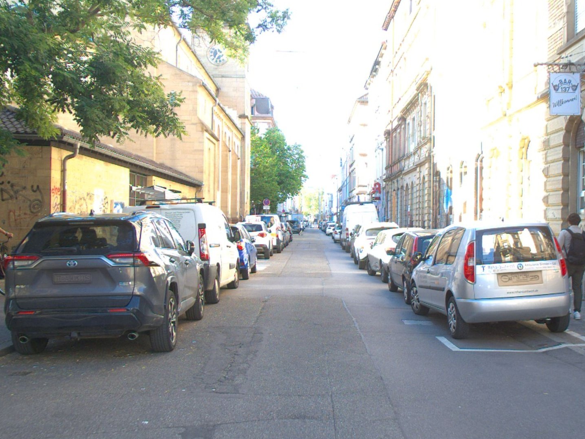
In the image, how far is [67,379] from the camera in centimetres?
688

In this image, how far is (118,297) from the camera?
24.1 feet

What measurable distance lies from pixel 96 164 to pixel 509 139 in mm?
12304

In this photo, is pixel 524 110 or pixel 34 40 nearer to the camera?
pixel 34 40

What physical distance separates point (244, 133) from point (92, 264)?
53.7 metres

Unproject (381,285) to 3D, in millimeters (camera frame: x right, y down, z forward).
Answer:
(2466, 1740, 18113)

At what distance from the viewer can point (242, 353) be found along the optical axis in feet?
26.6

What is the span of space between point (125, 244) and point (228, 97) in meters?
54.2

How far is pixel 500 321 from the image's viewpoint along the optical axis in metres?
8.86

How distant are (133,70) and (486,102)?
1430cm

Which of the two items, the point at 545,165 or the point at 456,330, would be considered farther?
the point at 545,165

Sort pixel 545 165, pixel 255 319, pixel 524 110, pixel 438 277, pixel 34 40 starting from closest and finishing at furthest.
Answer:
pixel 34 40 < pixel 438 277 < pixel 255 319 < pixel 545 165 < pixel 524 110

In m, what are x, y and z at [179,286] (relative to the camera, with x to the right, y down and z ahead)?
(-1.46, 0.82, 8.59)

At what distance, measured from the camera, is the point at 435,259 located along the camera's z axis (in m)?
10.7

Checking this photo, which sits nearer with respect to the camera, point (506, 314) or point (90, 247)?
point (90, 247)

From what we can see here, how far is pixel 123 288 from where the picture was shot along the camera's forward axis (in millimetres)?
7371

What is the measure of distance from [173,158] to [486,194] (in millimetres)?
20595

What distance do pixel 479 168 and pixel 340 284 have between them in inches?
345

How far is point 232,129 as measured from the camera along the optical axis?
53.4 metres

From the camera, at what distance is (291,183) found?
3030 inches

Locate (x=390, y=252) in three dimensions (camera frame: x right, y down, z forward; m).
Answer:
(2.33, 0.76, 15.65)

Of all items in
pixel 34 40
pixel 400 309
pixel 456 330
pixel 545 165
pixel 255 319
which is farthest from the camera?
pixel 545 165

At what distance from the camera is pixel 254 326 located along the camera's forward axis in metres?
10.4
